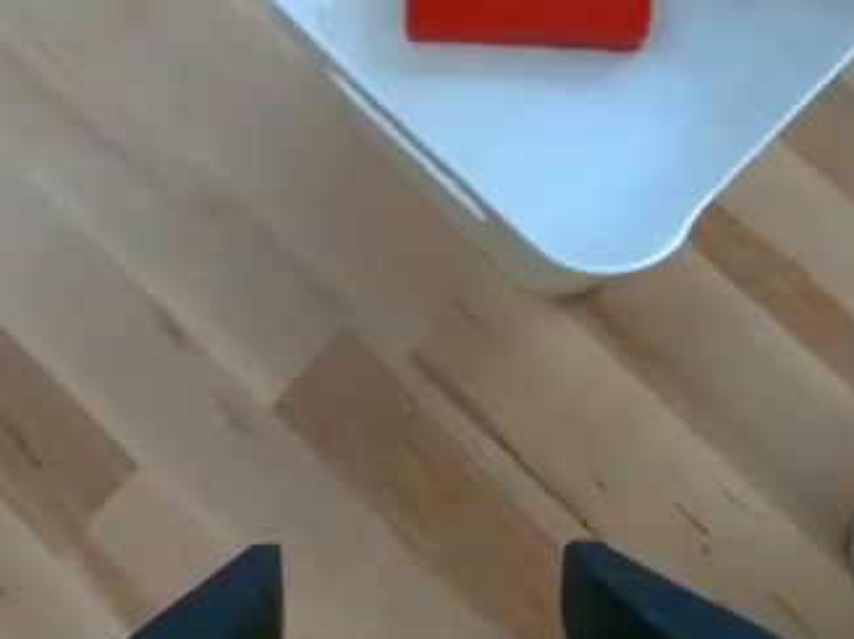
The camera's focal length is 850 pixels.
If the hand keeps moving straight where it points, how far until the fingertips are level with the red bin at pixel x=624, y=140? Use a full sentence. Measured along the approach axis, the fingertips are short of the red bin at pixel x=624, y=140 by 19.8 cm.
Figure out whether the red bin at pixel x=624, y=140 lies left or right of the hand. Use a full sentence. Relative to my fingers, the red bin at pixel x=624, y=140 is on my right.
